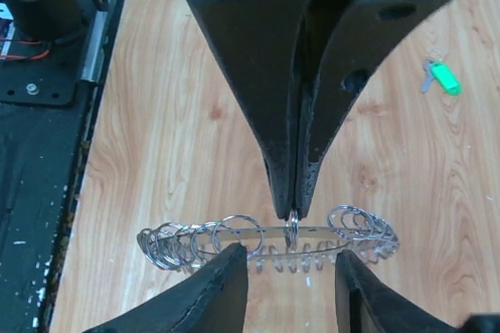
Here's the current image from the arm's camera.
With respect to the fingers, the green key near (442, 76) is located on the right.
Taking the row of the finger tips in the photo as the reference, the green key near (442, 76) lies above it.
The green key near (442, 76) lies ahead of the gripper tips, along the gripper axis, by 14.4 in.
